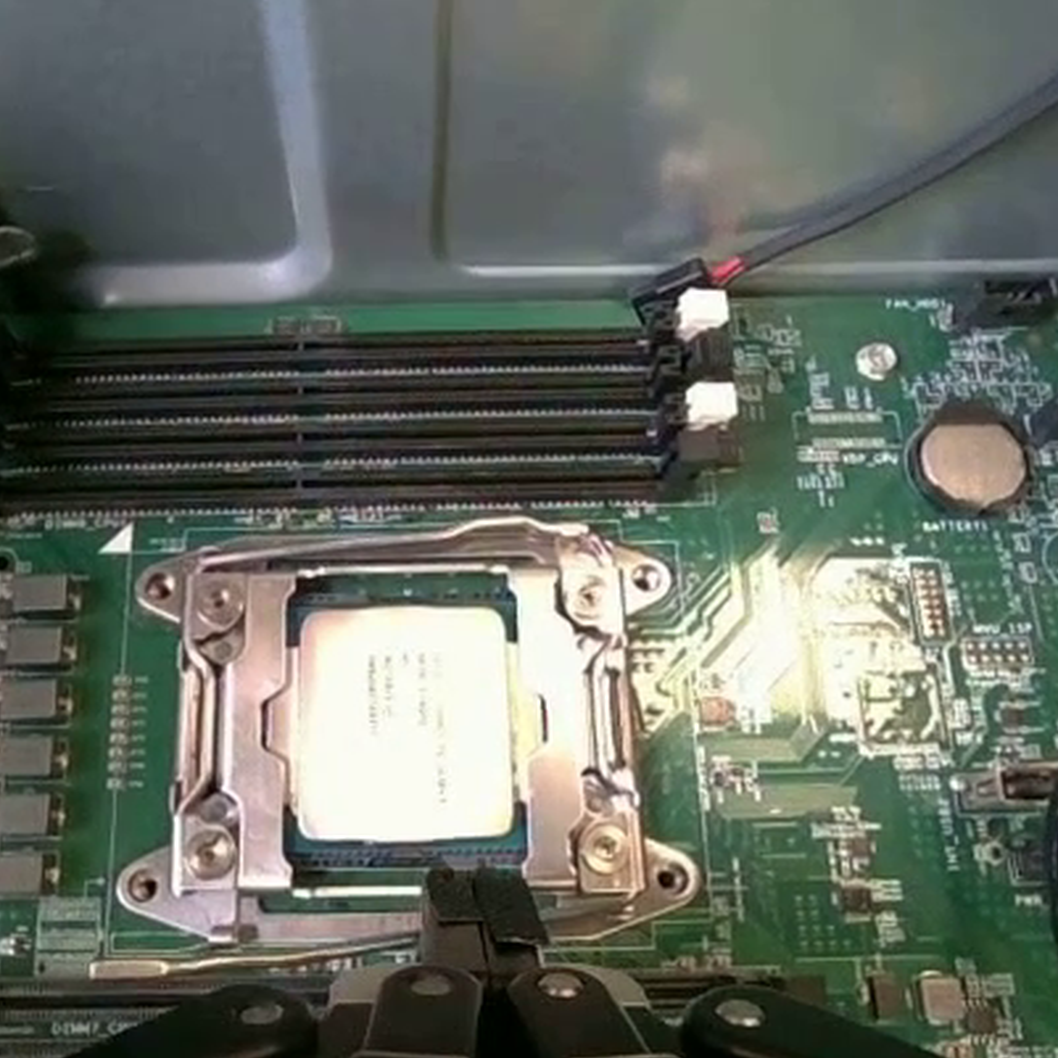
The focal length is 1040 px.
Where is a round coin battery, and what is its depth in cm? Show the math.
Position in the image: (972, 460)
Endpoints: (908, 457), (1030, 457)
Apparent span = 1030 − 908 = 122 px
Physical span ≈ 2.3 cm
Distance from the camera = focal length × physical span ÷ apparent span = 1040 × 2.3 ÷ 122 = 19.6 cm
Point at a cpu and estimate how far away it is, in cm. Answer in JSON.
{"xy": [404, 716], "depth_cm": 19.0}
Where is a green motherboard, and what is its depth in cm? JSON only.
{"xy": [840, 745], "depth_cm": 19.4}
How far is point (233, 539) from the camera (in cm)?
20.8
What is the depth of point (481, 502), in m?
0.208
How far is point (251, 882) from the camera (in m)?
0.182
